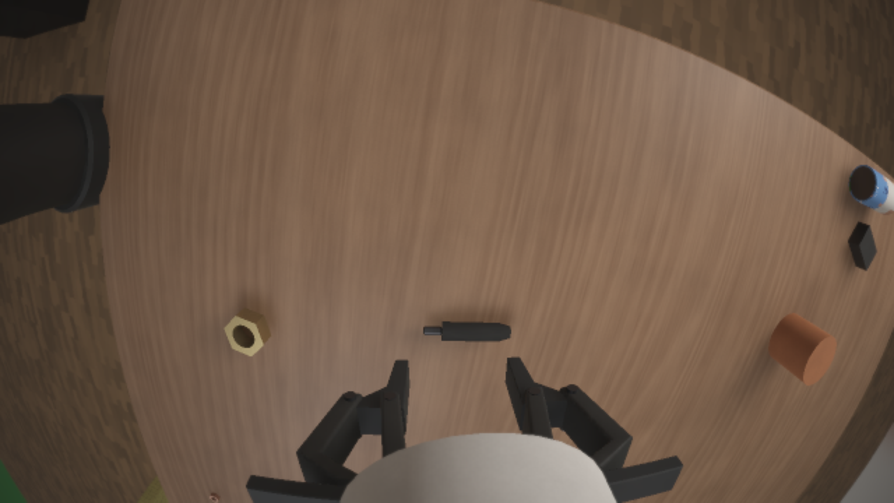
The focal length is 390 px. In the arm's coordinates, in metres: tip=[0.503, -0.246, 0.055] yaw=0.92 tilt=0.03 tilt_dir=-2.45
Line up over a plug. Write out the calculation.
Plug: at (470, 331)
Going straight down, the gripper lands at: (454, 311)
Error right in the image ≈ 0.009 m
Error up in the image ≈ -0.008 m
Image right, in the arm's axes = (cos(yaw), sin(yaw)) = (cos(0.92), sin(0.92)) = (0.606, 0.796)
Image up, in the arm's axes = (-sin(yaw), cos(yaw)) = (-0.796, 0.606)
Move = error right × image right + error up × image up = 0.009 × (0.606, 0.796) + (-0.008) × (-0.796, 0.606) = (0.012, 0.002) m
New position = tip + move = (0.503, -0.246) + (0.012, 0.002) = (0.515, -0.244) m
Distance to move = √(0.012² + 0.002²) = 0.012 m
Lined up already (within 0.02 m)? 0.012 < 0.02, so yes
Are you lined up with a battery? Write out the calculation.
Battery: at (872, 189)
Going straight down, the gripper lands at: (454, 311)
Error right in the image ≈ 0.346 m
Error up in the image ≈ 0.097 m
Image right, in the arm's axes = (cos(yaw), sin(yaw)) = (cos(0.92), sin(0.92)) = (0.606, 0.796)
Image up, in the arm's axes = (-sin(yaw), cos(yaw)) = (-0.796, 0.606)
Move = error right × image right + error up × image up = 0.346 × (0.606, 0.796) + 0.097 × (-0.796, 0.606) = (0.132, 0.334) m
New position = tip + move = (0.503, -0.246) + (0.132, 0.334) = (0.635, 0.088) m
Distance to move = √(0.132² + 0.334²) = 0.359 m
Lined up (within 0.02 m)? 0.359 ≥ 0.02, so no
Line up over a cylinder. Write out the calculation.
Cylinder: at (802, 348)
Going straight down, the gripper lands at: (454, 311)
Error right in the image ≈ 0.270 m
Error up in the image ≈ -0.032 m
Image right, in the arm's axes = (cos(yaw), sin(yaw)) = (cos(0.92), sin(0.92)) = (0.606, 0.796)
Image up, in the arm's axes = (-sin(yaw), cos(yaw)) = (-0.796, 0.606)
Move = error right × image right + error up × image up = 0.270 × (0.606, 0.796) + (-0.032) × (-0.796, 0.606) = (0.189, 0.196) m
New position = tip + move = (0.503, -0.246) + (0.189, 0.196) = (0.692, -0.050) m
Distance to move = √(0.189² + 0.196²) = 0.272 m
Lined up already (within 0.02 m)? 0.272 ≥ 0.02, so no
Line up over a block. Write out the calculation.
Block: at (862, 246)
Going straight down, the gripper lands at: (454, 311)
Error right in the image ≈ 0.369 m
Error up in the image ≈ 0.043 m
Image right, in the arm's axes = (cos(yaw), sin(yaw)) = (cos(0.92), sin(0.92)) = (0.606, 0.796)
Image up, in the arm's axes = (-sin(yaw), cos(yaw)) = (-0.796, 0.606)
Move = error right × image right + error up × image up = 0.369 × (0.606, 0.796) + 0.043 × (-0.796, 0.606) = (0.189, 0.320) m
New position = tip + move = (0.503, -0.246) + (0.189, 0.320) = (0.692, 0.074) m
Distance to move = √(0.189² + 0.320²) = 0.372 m
Lined up already (within 0.02 m)? 0.372 ≥ 0.02, so no
